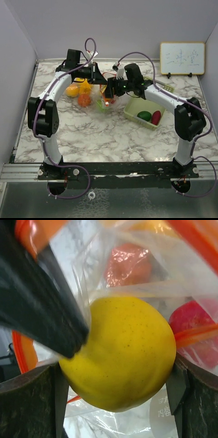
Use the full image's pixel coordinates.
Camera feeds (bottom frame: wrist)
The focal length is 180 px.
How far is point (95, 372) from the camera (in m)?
0.094
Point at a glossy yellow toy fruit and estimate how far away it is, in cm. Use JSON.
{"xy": [121, 351], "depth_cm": 9.4}
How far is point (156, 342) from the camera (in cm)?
10.0
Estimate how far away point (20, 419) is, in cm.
6.9
